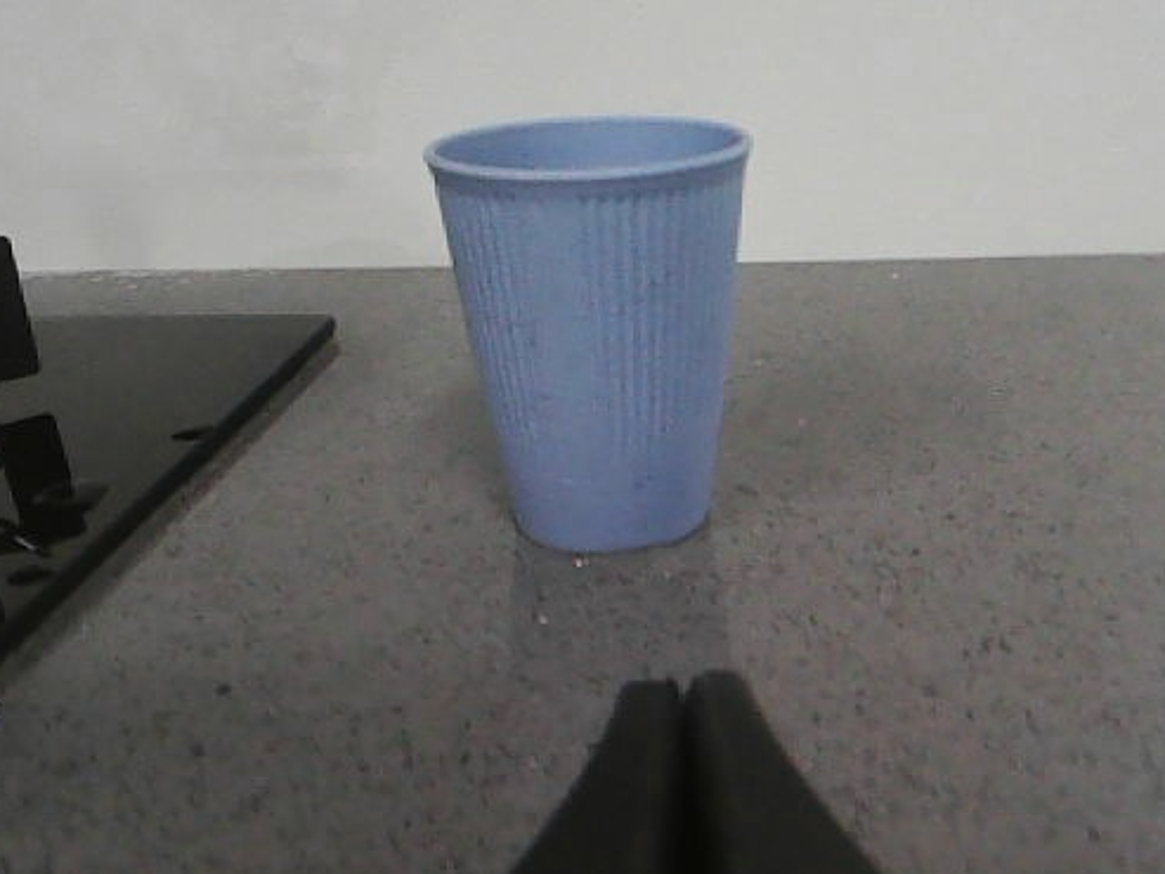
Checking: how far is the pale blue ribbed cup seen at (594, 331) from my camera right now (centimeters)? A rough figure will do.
The depth is 27 cm.

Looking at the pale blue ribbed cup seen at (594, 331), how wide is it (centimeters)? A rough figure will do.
Roughly 6 cm.

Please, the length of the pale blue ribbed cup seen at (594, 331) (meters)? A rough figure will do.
Probably 0.12 m.

